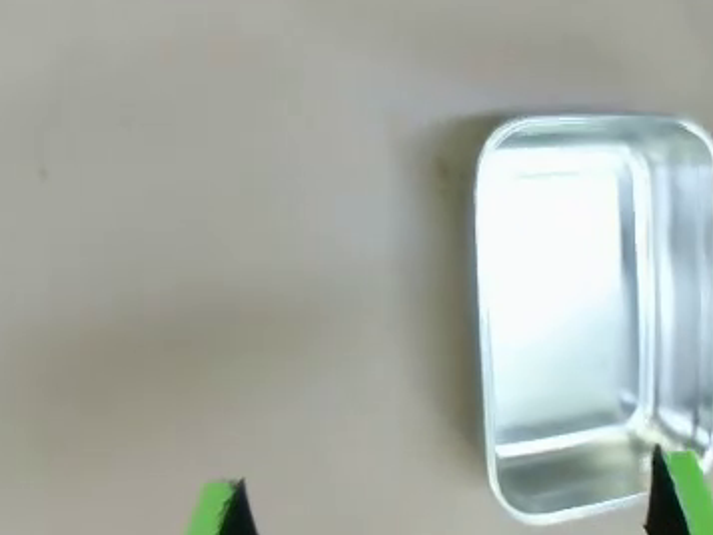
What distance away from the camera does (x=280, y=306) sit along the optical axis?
1.128ft

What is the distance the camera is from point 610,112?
14.24 inches

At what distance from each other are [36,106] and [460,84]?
205mm

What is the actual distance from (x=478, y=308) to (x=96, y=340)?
180 millimetres

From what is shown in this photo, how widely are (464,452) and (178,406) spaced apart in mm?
148

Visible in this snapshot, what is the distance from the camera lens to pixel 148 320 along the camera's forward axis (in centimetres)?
33.4

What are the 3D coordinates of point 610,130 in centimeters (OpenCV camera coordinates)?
(12.8, -7.0, 34.8)

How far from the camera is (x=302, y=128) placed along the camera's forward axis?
1.104 feet

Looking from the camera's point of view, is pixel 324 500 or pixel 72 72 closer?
pixel 72 72

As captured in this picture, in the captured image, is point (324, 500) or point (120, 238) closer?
point (120, 238)

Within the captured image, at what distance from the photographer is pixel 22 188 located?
31.7cm

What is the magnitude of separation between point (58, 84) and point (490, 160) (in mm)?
212

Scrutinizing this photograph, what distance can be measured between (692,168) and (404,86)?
0.485 feet

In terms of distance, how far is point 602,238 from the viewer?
36.7 cm

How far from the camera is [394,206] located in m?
0.35

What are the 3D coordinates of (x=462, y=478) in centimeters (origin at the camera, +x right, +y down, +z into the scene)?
(5.5, 11.2, 37.0)

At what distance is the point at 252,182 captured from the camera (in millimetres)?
335

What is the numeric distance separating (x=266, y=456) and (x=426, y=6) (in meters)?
0.23

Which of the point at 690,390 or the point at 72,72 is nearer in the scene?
the point at 72,72

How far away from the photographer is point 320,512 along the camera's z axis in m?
0.36

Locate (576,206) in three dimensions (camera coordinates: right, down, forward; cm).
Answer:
(11.3, -3.2, 36.2)
